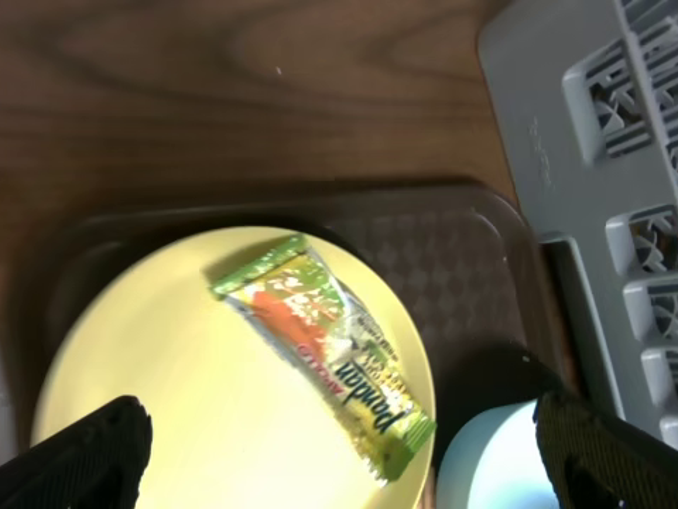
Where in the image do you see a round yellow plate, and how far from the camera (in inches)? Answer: column 165, row 375, 8.6in
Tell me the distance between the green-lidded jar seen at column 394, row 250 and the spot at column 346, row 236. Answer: I don't see the green-lidded jar anywhere in the frame.
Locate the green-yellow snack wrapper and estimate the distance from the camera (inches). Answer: column 322, row 347, 9.6in
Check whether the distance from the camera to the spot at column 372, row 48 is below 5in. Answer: No
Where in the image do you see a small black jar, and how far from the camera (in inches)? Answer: No small black jar in view, so I can't say.
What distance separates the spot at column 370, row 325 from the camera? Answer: Approximately 9.8in
